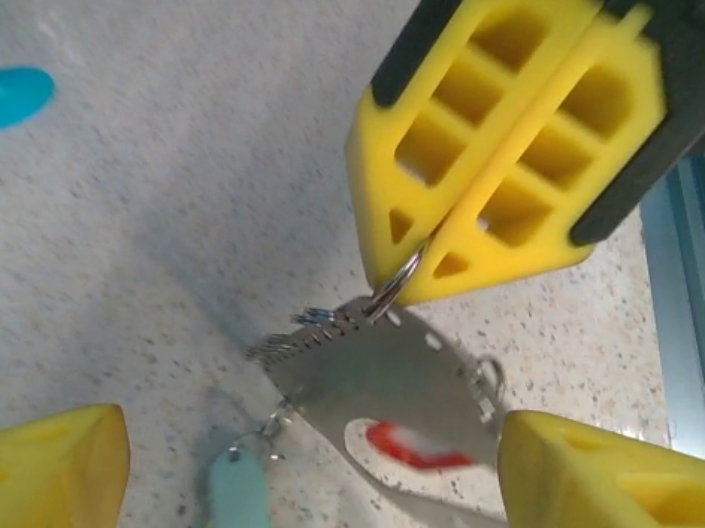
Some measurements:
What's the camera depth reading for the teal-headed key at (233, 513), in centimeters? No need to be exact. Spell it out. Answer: twenty-three centimetres
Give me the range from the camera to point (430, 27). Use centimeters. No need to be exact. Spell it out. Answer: ten centimetres
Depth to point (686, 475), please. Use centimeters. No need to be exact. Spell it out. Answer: eight centimetres
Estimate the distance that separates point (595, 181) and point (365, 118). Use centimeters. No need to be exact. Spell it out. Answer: four centimetres
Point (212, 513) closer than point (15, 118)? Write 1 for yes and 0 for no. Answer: 1
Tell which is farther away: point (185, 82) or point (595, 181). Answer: point (185, 82)
